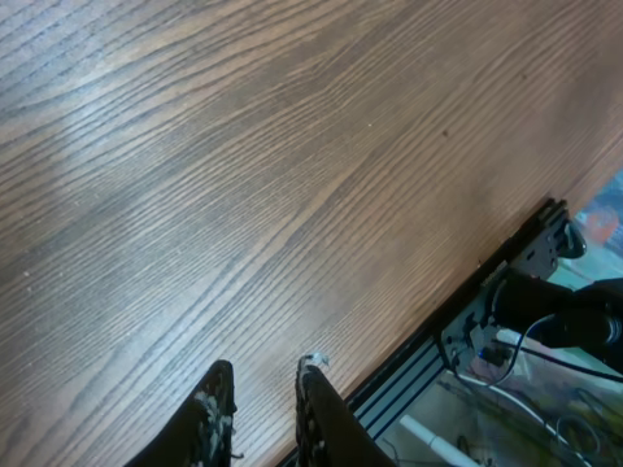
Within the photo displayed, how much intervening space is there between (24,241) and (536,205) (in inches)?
21.55

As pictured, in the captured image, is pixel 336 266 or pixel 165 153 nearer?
pixel 165 153

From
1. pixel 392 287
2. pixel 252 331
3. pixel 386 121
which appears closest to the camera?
pixel 252 331

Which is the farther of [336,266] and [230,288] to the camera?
[336,266]

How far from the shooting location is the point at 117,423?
11.92 inches

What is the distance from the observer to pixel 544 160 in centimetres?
53.4

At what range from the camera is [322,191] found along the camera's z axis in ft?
1.185

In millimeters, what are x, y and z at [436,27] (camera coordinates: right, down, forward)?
(112, -187, 393)

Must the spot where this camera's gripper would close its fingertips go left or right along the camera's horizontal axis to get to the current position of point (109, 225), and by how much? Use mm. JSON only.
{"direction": "left", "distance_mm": 125}

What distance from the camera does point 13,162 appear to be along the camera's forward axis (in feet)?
0.762

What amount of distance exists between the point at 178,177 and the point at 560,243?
1.599 feet

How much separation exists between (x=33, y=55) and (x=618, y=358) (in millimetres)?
483

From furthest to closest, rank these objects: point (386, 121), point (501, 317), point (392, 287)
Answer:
point (501, 317) → point (392, 287) → point (386, 121)

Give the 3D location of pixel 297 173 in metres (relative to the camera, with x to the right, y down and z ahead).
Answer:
(-0.012, -0.049, 0.344)

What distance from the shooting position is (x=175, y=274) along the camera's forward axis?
0.304 m

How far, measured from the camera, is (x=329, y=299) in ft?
1.287

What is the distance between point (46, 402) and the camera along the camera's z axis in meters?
0.271

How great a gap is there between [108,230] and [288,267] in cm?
14.9

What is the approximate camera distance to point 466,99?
0.436 m

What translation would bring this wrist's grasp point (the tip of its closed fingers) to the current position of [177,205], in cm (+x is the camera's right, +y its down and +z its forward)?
(-8.6, -5.4, 19.9)

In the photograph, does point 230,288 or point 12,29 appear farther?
point 230,288

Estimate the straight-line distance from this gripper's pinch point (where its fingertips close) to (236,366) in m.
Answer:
0.274

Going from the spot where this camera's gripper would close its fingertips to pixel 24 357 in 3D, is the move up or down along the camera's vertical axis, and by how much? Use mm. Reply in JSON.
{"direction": "down", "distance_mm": 47}

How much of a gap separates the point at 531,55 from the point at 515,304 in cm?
26.8

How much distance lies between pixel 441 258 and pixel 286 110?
0.246 m

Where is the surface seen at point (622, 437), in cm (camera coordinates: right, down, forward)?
(96.1, 63.7, 139.9)

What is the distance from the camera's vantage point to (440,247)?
46.3 cm
